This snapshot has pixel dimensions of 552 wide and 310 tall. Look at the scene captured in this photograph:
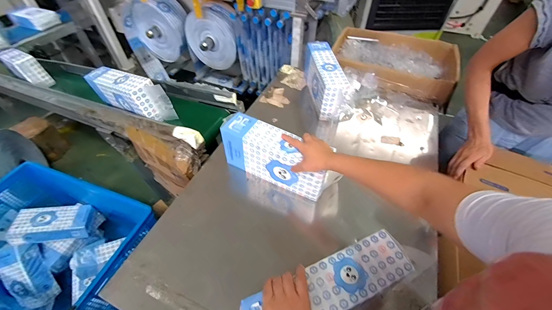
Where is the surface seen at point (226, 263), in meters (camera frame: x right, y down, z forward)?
(-0.122, 0.267, 0.586)

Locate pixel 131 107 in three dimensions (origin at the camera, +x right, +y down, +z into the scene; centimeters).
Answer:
(-54.1, -17.8, 89.8)

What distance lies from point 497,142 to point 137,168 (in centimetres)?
151.0

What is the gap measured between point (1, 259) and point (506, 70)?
88.70 inches

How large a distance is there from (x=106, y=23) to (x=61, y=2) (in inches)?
14.36

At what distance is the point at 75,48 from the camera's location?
2126 mm

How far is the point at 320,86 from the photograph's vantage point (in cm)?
88.6

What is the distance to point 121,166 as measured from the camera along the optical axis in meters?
1.954

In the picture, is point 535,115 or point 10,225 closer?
point 535,115

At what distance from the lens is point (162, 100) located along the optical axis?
0.881m

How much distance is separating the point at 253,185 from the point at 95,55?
2.293 m

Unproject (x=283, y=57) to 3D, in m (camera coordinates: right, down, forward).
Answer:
(0.050, -0.678, 1.660)

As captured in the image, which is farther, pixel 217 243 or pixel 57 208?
pixel 57 208

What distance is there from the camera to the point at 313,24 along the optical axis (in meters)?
1.595

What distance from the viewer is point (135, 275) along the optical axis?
22.68 inches

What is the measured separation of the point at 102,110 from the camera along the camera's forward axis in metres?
0.973

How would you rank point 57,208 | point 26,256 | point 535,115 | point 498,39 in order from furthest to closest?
point 57,208 → point 26,256 → point 535,115 → point 498,39

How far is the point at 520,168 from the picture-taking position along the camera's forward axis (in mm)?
727

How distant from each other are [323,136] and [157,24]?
1711mm

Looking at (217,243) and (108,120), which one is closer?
(217,243)

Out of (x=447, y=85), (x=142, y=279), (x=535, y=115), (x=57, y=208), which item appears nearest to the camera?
(x=142, y=279)

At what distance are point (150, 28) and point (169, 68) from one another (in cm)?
47.7

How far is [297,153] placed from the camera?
63.1cm
